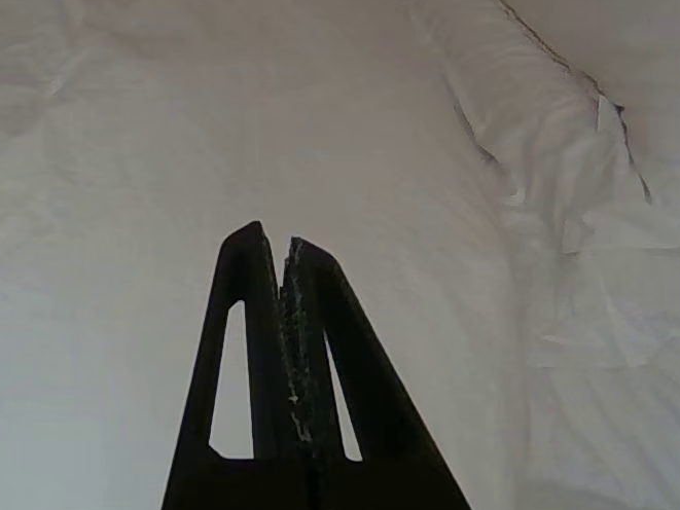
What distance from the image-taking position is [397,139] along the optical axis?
1.663 ft

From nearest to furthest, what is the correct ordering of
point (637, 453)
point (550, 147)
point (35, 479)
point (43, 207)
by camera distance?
1. point (35, 479)
2. point (43, 207)
3. point (637, 453)
4. point (550, 147)

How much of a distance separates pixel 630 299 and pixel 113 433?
1.260 feet

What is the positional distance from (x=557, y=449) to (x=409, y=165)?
21.5 centimetres

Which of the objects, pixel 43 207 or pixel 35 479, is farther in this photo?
pixel 43 207

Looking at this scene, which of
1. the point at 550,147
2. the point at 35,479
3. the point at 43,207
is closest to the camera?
the point at 35,479

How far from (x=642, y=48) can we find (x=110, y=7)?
509mm

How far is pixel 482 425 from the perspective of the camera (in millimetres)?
382

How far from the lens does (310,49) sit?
0.587 m

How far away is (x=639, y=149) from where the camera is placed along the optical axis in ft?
1.840

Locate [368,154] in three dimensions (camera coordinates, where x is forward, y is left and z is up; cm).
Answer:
(48.4, -1.7, 7.1)

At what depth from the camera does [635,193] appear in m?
0.540

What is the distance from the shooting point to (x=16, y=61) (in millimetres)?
613

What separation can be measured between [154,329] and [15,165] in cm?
16.3

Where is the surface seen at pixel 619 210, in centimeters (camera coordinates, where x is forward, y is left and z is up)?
(53.5, -20.4, 3.2)

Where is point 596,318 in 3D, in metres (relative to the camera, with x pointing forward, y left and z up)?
(0.514, -0.182, -0.047)

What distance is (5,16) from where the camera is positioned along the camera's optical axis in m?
0.695

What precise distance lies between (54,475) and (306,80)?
1.183 ft

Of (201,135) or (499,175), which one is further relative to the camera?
(499,175)

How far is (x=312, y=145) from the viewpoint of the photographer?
0.476m

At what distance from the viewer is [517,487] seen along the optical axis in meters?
0.388

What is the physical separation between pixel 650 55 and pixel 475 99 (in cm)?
18.1

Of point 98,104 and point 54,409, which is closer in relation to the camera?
point 54,409
